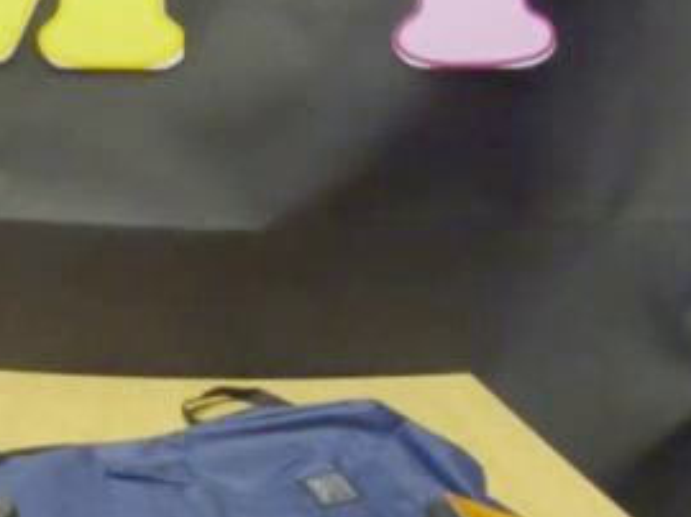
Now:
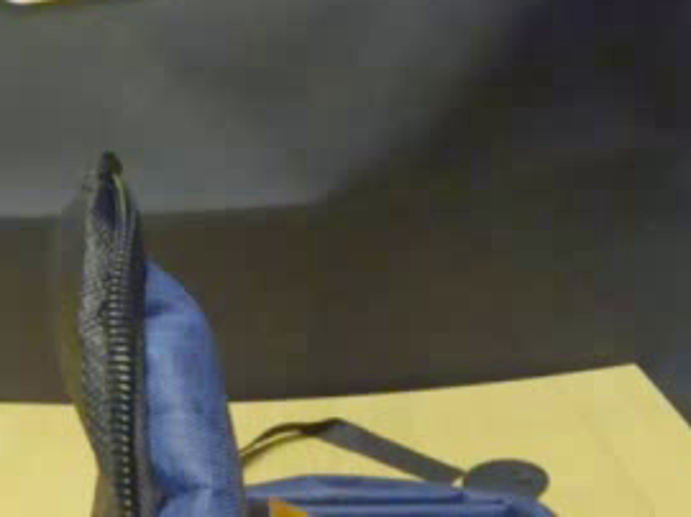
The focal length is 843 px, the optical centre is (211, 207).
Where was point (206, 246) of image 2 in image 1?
[170, 260]
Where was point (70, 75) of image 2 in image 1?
[90, 122]
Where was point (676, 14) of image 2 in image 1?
[520, 125]
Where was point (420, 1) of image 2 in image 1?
[346, 102]
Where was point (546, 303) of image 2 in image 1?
[403, 320]
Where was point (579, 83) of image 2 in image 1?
[442, 166]
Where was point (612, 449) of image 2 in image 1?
[464, 430]
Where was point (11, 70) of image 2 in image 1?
[45, 113]
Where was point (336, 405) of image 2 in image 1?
[252, 383]
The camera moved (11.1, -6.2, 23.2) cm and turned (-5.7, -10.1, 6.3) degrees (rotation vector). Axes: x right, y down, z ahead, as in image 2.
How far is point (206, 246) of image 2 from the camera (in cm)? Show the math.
Same point in image 1: (170, 260)
Lens distortion: small
Without the rotation = (170, 260) rotated by (5.7, 10.1, -6.3) degrees = (320, 172)
Parallax in x = 320 - 206 = 114 px
Pixels from centre = 320 - 211 = 109 px
Depth = (focal length · move right - pixels from centre · move ahead) / parallax = (843 · 11.1 - 109 · 23.2) / 114 = (9357.3 - 2528.8) / 114 = 6828.5 / 114 = 59.9 cm
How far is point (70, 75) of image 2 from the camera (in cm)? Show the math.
Same point in image 1: (90, 122)
Lens distortion: too large to triangulate
Depth ≈ 58.9 cm
